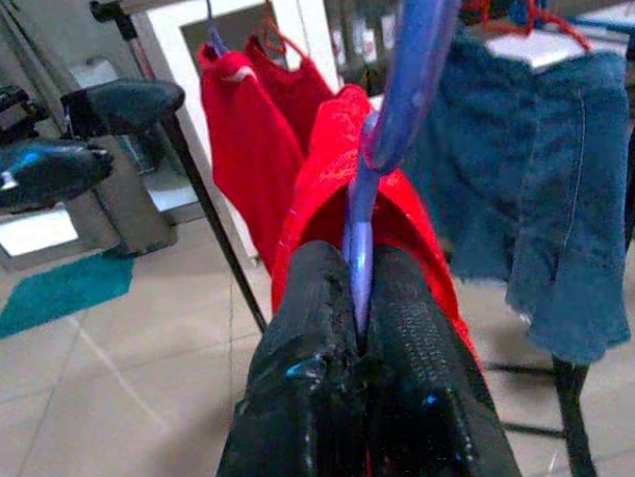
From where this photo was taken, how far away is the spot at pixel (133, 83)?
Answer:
0.233 m
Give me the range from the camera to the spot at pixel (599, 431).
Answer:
0.799 m
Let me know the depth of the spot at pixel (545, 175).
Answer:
0.498 m
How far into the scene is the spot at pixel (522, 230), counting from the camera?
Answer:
0.538 m
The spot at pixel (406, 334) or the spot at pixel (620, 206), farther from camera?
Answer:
The spot at pixel (620, 206)
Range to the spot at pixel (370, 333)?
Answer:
0.067 m
